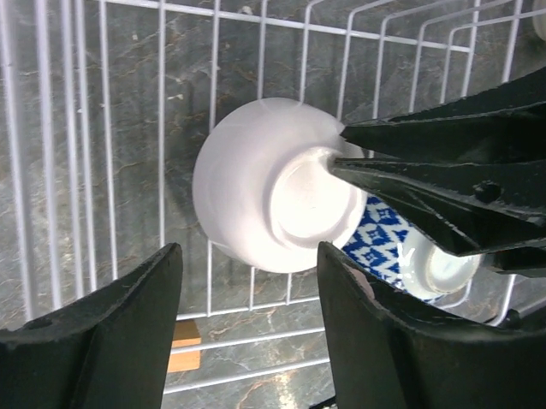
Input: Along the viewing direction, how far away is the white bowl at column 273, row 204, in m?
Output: 0.187 m
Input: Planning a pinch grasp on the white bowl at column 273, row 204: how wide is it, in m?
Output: 0.100 m
